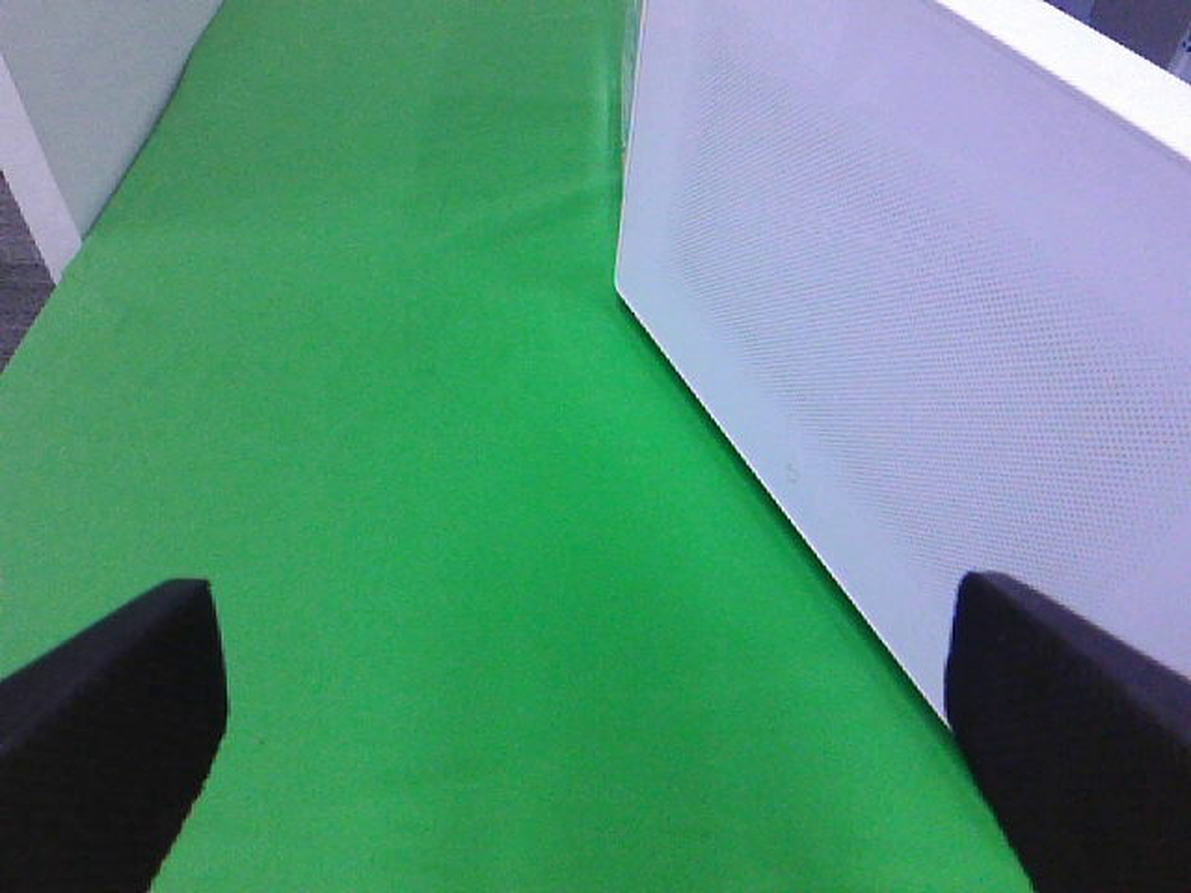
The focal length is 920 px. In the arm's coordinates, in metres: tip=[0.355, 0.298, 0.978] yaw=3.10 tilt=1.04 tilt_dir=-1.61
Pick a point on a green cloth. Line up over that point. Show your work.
Green cloth: pixel (337, 376)
Where the gripper would land: below the image
Offset right in the image ~ -0.128 m
Offset up in the image ~ 0.272 m
Image right, in the arm's axes = (cos(yaw), sin(yaw)) = (cos(3.10), sin(3.10)) = (-0.999, 0.042)
Image up, in the arm's axes = (-sin(yaw), cos(yaw)) = (-0.042, -0.999)
Move = offset right * image right + offset up * image up = -0.128 * (-0.999, 0.042) + 0.272 * (-0.042, -0.999) = (0.116, -0.277) m
Target = tip + move = (0.355, 0.298) + (0.116, -0.277) = (0.471, 0.021) m
Distance to move = sqrt(0.116**2 + (-0.277)**2) = 0.300 m
Lined up already (within 0.02 m)? 0.300 >= 0.02, so no
